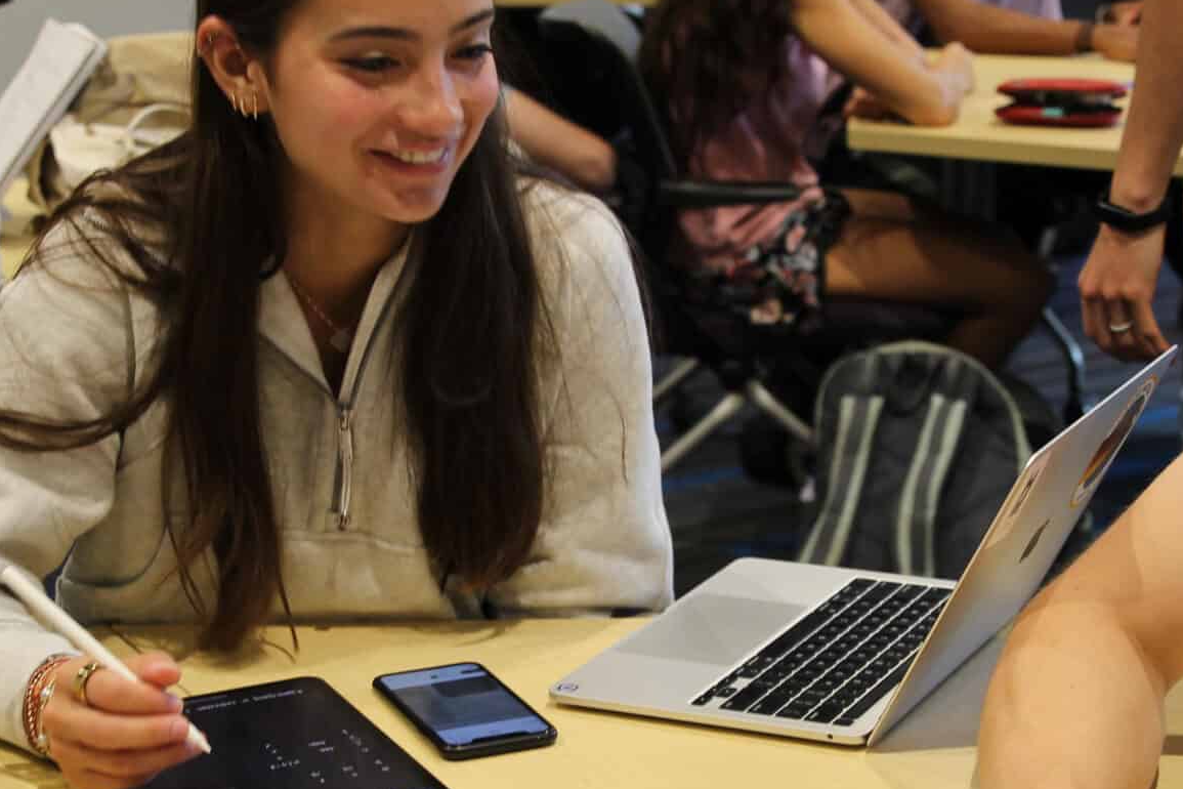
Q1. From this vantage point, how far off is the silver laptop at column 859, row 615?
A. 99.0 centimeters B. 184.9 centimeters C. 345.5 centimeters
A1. B.

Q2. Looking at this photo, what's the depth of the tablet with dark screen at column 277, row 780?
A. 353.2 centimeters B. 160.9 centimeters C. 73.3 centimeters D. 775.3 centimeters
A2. B.

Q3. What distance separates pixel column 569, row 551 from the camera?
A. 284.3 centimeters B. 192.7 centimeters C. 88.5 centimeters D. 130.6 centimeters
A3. B.

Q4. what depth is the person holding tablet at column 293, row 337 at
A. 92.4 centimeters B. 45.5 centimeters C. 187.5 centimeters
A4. C.

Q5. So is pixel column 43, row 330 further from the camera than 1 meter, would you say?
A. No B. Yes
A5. B.

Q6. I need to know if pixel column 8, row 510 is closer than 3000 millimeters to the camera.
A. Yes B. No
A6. A.

